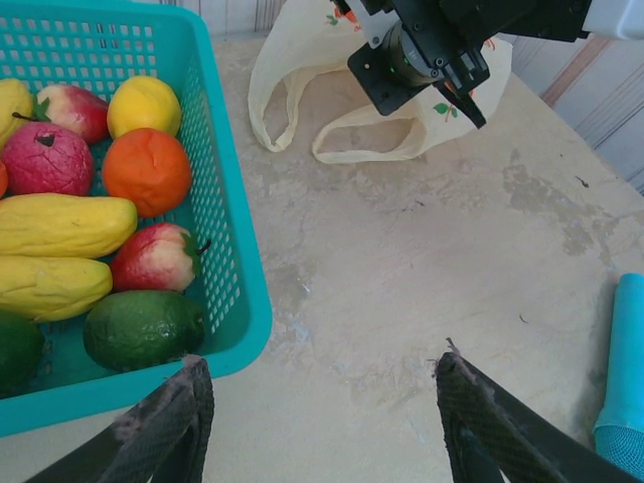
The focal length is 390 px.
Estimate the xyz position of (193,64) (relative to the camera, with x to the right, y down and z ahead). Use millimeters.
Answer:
(-118, -165, 370)

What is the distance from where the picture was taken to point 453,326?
0.389m

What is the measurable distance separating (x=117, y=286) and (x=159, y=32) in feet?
0.817

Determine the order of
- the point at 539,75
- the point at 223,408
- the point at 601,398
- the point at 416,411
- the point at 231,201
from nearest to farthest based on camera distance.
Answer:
1. the point at 231,201
2. the point at 223,408
3. the point at 416,411
4. the point at 601,398
5. the point at 539,75

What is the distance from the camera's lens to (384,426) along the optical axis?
325 mm

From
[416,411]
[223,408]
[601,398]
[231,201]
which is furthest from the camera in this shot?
[601,398]

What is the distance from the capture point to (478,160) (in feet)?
1.739

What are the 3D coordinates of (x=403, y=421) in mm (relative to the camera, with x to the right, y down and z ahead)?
(72, 154, 330)

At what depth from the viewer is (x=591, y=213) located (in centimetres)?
53.0

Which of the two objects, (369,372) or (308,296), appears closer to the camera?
(369,372)

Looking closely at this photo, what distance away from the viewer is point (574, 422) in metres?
0.366

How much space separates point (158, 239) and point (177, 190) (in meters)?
0.057

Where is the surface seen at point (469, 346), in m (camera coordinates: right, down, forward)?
(0.148, 0.105, 0.382)

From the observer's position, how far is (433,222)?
1.485 feet

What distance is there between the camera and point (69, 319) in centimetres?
30.8

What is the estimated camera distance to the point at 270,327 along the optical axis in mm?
239

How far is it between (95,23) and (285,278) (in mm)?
293

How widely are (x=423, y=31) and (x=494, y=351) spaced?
0.298 metres

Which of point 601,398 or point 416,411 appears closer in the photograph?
point 416,411

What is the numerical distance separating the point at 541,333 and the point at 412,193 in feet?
0.675

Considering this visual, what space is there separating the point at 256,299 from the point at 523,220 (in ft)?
1.281

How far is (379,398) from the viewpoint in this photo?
0.335 m

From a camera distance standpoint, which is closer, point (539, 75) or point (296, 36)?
point (296, 36)
